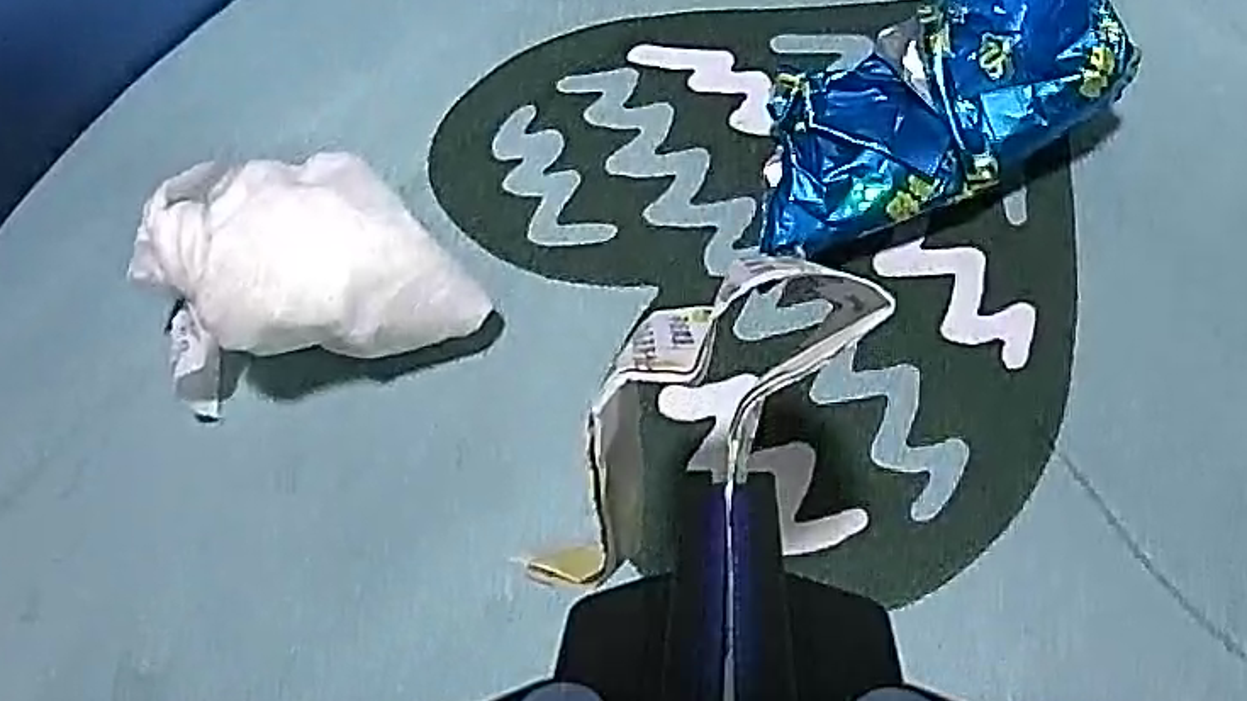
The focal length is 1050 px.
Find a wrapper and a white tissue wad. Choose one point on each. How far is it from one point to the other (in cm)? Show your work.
Wrapper: at (1022, 48), depth ≈ 19.5 cm
White tissue wad: at (287, 255), depth ≈ 17.5 cm
Gap across the image ≈ 14.1 cm
Depth gap = 19.5 − 17.5 = 2.0 cm
Total distance = √(gap across the image² + depth gap²) = √(14.1² + 2.0²) = 14.2 cm
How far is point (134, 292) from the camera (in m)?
0.211
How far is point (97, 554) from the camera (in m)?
0.178
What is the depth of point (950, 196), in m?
0.196
